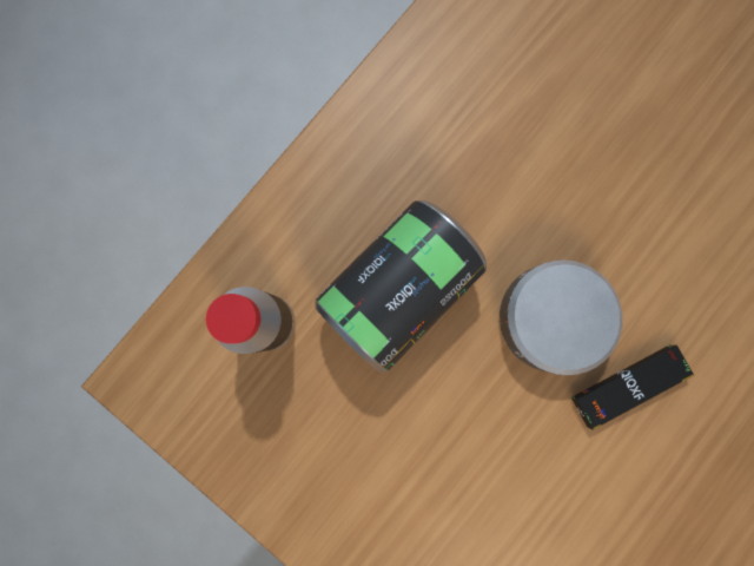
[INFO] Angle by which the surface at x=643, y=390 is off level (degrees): 0
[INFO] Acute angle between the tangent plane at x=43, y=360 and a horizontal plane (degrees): 0
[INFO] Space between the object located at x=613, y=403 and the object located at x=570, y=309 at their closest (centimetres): 1.9
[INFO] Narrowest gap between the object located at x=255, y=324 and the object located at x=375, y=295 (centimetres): 2.1
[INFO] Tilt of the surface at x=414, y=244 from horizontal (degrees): 19
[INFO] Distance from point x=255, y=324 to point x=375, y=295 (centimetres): 8.1
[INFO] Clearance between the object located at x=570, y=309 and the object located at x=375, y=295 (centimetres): 2.6
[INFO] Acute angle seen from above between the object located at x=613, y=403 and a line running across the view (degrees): 27
